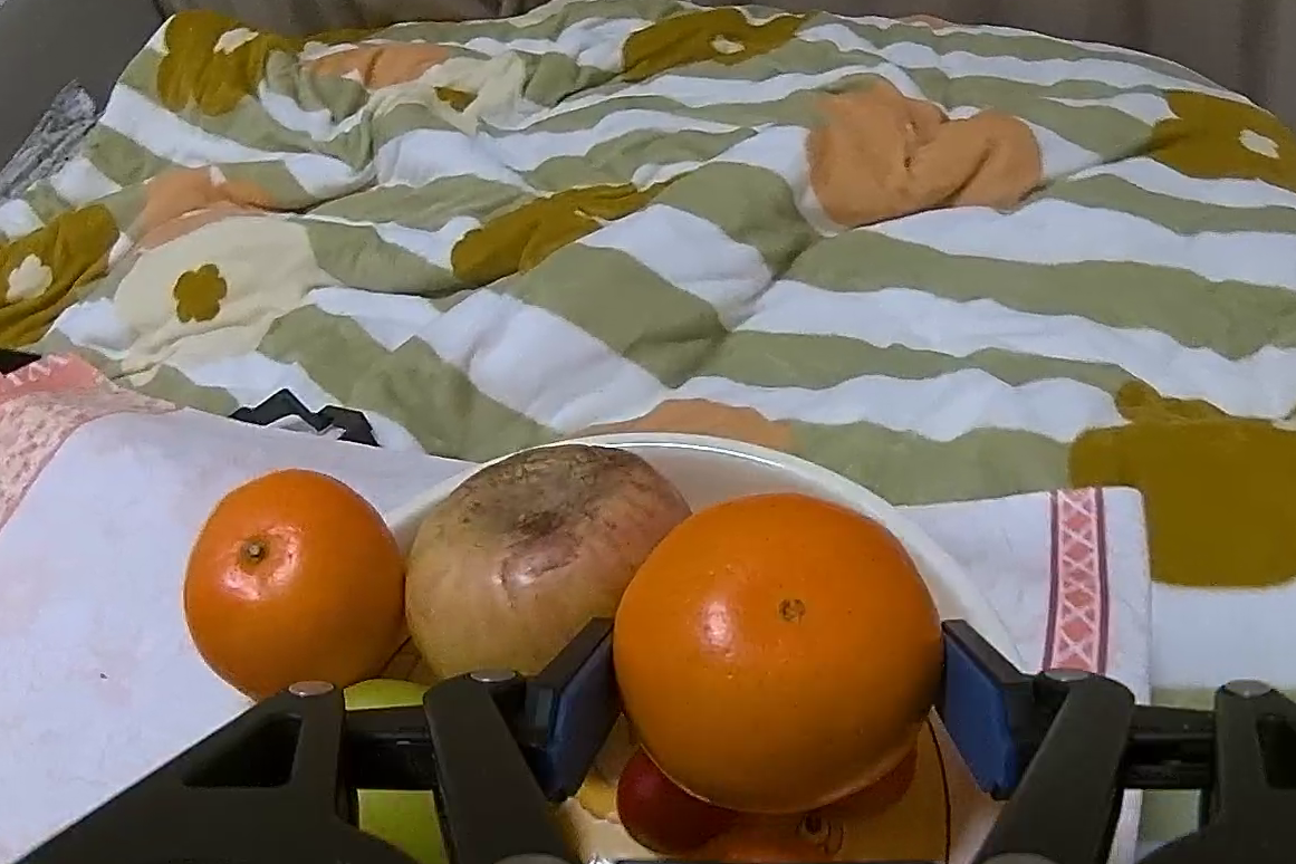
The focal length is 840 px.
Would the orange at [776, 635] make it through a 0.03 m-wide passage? No
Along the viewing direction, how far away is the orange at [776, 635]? 5 in
